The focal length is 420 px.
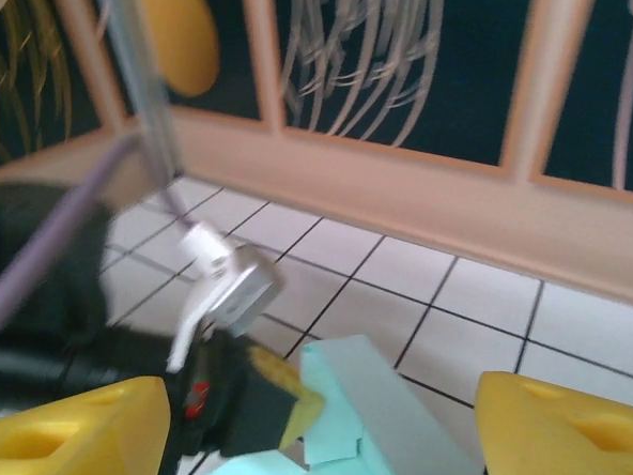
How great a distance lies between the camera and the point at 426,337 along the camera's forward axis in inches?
17.04

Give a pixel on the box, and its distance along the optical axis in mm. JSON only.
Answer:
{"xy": [360, 403], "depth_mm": 219}

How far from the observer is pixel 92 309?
0.22 meters

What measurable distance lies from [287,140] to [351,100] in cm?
13.4

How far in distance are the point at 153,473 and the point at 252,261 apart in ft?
0.48

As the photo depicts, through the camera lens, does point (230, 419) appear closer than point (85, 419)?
No

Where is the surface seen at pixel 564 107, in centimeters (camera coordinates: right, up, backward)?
(24.6, 12.9, -41.9)

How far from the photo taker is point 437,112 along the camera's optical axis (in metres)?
0.49

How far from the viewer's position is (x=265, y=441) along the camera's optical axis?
0.827 ft

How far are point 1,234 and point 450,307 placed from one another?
16.12 inches

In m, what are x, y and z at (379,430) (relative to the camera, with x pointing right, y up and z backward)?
(0.030, -0.093, -0.203)

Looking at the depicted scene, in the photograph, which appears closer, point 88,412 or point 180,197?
point 88,412

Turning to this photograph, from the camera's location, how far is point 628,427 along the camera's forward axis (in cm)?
6.9

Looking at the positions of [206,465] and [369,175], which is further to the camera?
[369,175]

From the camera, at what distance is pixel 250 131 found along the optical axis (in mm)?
671

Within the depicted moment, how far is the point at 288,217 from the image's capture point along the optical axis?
632 millimetres

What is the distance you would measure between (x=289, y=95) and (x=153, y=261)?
29.6cm

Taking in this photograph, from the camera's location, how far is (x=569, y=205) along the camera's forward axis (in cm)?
46.3
